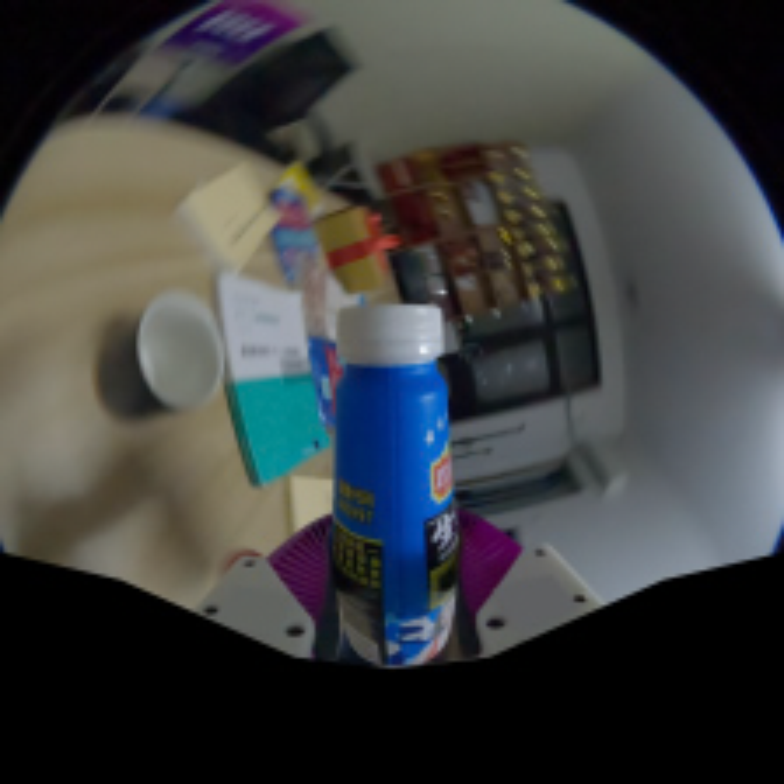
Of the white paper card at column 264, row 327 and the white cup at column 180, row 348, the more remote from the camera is the white paper card.
